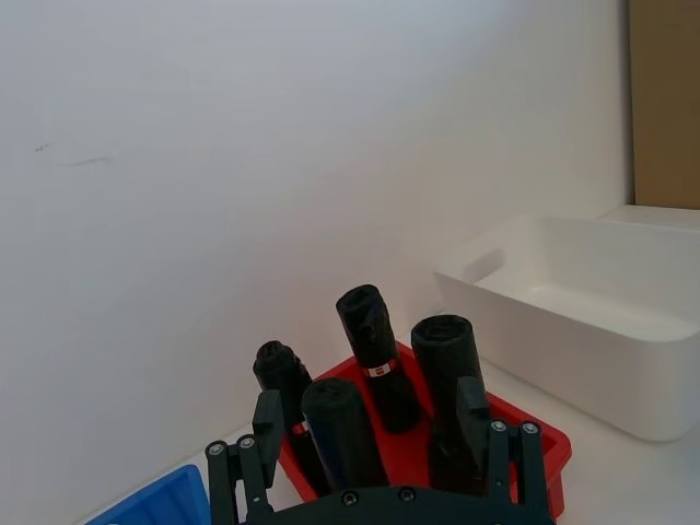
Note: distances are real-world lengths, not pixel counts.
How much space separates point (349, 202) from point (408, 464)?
309mm

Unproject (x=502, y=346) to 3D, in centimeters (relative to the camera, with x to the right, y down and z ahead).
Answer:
(16.5, 9.8, 47.0)

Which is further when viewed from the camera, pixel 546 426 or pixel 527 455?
pixel 546 426

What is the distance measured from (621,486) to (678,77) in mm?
661

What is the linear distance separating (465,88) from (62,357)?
59.3 centimetres

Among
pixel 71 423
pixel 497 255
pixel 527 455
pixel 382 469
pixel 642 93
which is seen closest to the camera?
pixel 527 455

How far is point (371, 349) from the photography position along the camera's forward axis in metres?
0.40

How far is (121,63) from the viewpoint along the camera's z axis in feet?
1.35

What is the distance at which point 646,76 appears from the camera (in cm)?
72.4

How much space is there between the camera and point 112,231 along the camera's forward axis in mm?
430

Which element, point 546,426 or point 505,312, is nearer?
point 546,426

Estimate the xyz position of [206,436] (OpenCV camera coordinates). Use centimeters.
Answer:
(-17.5, 21.7, 51.4)

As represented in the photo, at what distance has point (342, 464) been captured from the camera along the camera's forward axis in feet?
0.93

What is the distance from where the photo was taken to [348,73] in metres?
0.52

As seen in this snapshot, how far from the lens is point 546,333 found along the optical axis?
0.40m

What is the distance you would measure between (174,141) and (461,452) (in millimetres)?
399

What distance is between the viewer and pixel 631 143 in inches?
31.83

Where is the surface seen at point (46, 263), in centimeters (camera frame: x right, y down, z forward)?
(-29.1, 0.6, 40.7)

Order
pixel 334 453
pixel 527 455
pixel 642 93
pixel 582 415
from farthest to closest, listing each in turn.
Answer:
pixel 642 93
pixel 582 415
pixel 334 453
pixel 527 455

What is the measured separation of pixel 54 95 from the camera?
391 millimetres

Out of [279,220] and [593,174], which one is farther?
[593,174]

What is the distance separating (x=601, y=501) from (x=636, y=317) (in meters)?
0.25

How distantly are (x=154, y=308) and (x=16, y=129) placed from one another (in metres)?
0.21
